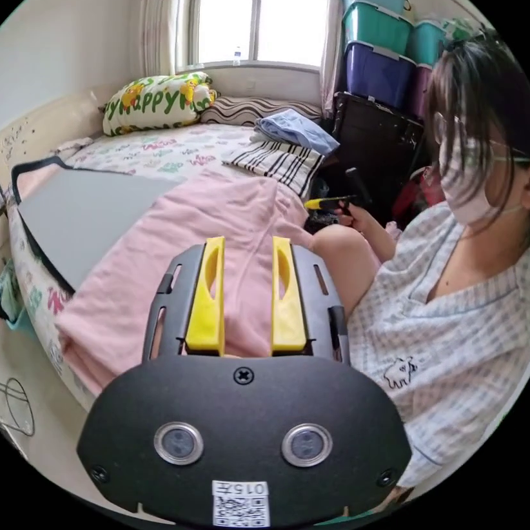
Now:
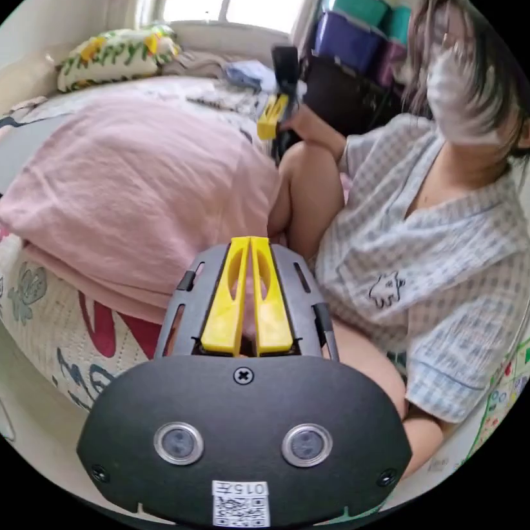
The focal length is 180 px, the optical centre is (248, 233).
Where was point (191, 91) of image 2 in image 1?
[227, 151]
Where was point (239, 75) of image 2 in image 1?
[273, 128]
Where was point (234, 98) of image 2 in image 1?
[269, 159]
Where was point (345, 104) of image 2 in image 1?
[383, 146]
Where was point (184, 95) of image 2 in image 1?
[220, 155]
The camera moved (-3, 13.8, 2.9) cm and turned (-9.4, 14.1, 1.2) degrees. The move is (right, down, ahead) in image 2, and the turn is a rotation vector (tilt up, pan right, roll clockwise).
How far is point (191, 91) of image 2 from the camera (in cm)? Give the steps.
Same point in image 1: (227, 151)
Lens distortion: too large to triangulate
Depth ≈ 69.3 cm
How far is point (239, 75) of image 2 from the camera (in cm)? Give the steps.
Same point in image 1: (273, 128)
Lens distortion: too large to triangulate
Depth ≈ 70.7 cm
